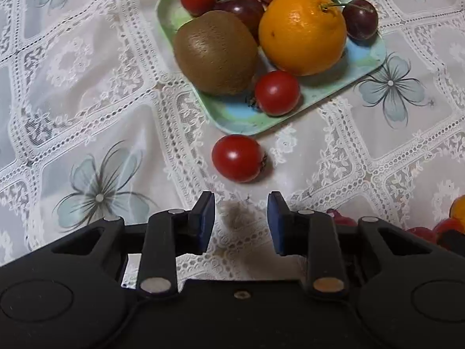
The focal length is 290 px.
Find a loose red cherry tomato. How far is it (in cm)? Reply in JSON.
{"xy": [238, 157], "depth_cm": 19.1}
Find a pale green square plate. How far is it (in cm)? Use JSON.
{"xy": [370, 58], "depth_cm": 25.6}
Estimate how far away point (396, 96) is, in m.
0.247
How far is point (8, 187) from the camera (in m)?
0.193
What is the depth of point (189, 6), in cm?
22.5
